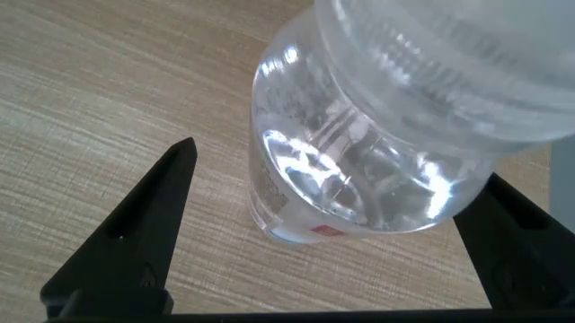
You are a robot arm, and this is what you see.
(1) Say the depth of pixel column 243, row 285.
Solution: 19.3 cm
(2) Between pixel column 108, row 266 and pixel column 201, row 27, how far is it?
Solution: 22.7 cm
(3) Estimate depth: pixel column 226, row 78.
Solution: 23.5 cm
